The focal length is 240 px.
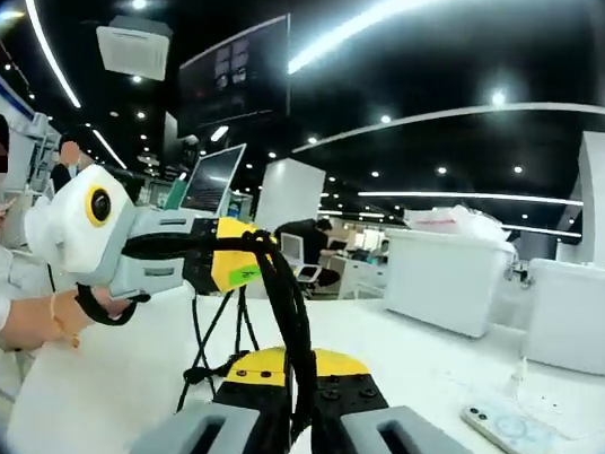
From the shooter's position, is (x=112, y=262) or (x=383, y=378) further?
(x=383, y=378)

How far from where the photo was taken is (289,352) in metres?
0.097

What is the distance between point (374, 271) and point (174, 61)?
3.783 metres

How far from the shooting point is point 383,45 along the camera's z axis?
1852 millimetres

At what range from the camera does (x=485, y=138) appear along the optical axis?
8.594 ft

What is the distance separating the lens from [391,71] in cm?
222.3

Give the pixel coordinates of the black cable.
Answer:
[286,323]

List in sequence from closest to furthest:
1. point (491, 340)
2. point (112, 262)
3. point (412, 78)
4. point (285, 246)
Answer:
1. point (112, 262)
2. point (491, 340)
3. point (412, 78)
4. point (285, 246)

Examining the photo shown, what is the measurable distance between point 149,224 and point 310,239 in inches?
125.17

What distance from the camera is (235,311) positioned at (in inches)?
19.83

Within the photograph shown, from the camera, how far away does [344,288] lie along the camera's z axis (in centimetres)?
304.0

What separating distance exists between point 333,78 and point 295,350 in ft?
10.651

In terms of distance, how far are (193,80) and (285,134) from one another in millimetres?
3970

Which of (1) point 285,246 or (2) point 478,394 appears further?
(1) point 285,246

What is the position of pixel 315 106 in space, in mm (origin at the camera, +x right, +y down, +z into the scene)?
(195, -1879, 3392)

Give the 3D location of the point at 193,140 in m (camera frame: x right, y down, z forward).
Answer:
(-0.838, -0.667, 1.617)

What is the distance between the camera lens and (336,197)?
601.4cm

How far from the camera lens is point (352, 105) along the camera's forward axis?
10.257 ft
